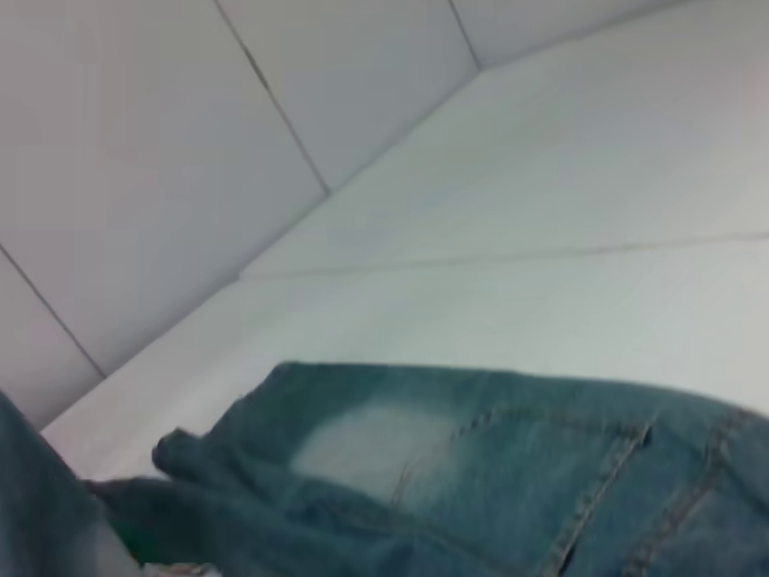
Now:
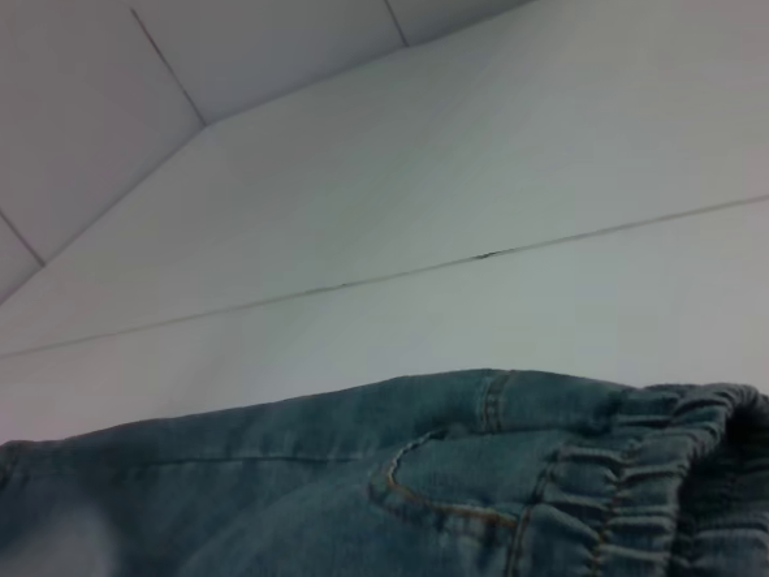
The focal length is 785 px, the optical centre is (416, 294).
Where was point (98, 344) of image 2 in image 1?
[383, 273]
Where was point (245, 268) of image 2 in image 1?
[521, 218]
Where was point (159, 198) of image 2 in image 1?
[435, 142]
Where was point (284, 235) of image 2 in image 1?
[560, 188]
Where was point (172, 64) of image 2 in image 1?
[457, 11]
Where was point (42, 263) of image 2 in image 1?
[328, 193]
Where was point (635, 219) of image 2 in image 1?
out of view
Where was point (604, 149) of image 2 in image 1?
out of view
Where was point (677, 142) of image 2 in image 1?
out of view
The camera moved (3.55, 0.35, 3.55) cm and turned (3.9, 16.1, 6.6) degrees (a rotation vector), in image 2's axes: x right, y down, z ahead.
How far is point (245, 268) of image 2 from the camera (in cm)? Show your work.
Same point in image 1: (521, 218)
Lens distortion: small
Without the rotation = (521, 218) rotated by (-3.9, -16.1, -6.6) degrees = (293, 273)
Disparity in x = 293 - 245 = 48 px
Pixels from centre = 293 - 416 = -123 px
Depth = (focal length * move right - pixels from centre * move ahead) / disparity = (785 * 3.55 - (-123) * 3.55) / 48 = (2786.75 - (-436.65)) / 48 = 3223.4 / 48 = 67.2 cm
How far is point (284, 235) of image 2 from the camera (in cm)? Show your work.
Same point in image 1: (560, 188)
Lens distortion: small
Without the rotation = (560, 188) rotated by (-3.9, -16.1, -6.6) degrees = (328, 240)
Disparity in x = 328 - 284 = 44 px
Pixels from centre = 328 - 416 = -88 px
Depth = (focal length * move right - pixels from centre * move ahead) / disparity = (785 * 3.55 - (-88) * 3.55) / 44 = (2786.75 - (-312.4)) / 44 = 3099.15 / 44 = 70.4 cm
